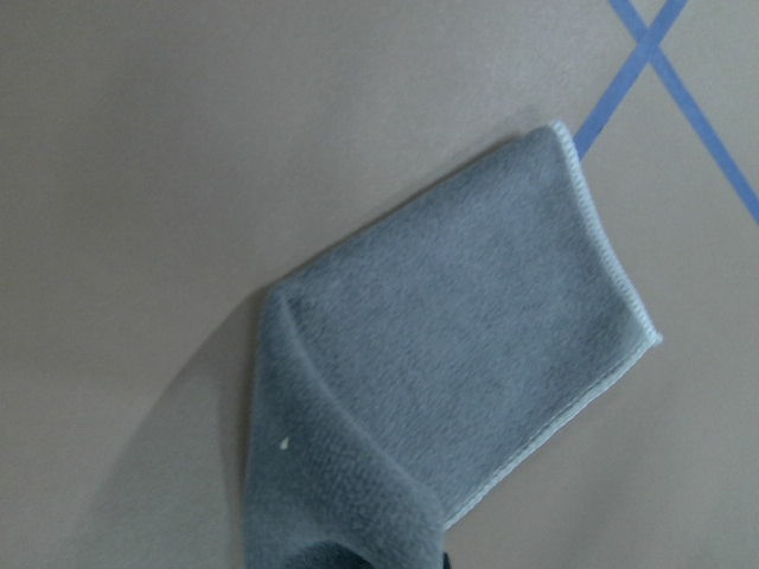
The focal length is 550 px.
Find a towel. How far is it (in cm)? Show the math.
Location: (425, 352)
Edge pixels: (244, 496), (619, 263)
Apparent span = √((619 - 244)² + (496 - 263)²) = 441 px
Physical span ≈ 18.9 cm
Distance from the camera = focal length × physical span / apparent span = 550 × 18.9 / 441 = 23.6 cm
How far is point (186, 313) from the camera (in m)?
0.19
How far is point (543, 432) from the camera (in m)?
0.25
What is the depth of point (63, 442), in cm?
17.5
